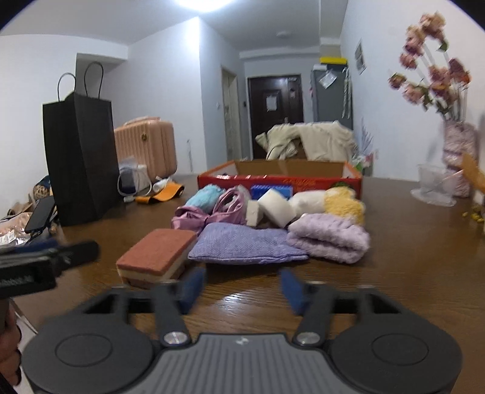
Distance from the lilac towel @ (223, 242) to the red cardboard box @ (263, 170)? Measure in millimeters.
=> 427 mm
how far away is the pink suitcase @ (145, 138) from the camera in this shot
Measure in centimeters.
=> 69.4 cm
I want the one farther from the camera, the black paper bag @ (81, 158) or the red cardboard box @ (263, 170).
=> the red cardboard box
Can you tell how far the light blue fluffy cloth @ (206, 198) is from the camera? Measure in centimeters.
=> 38.8 cm
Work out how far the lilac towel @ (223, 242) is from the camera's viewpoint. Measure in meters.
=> 0.256 m
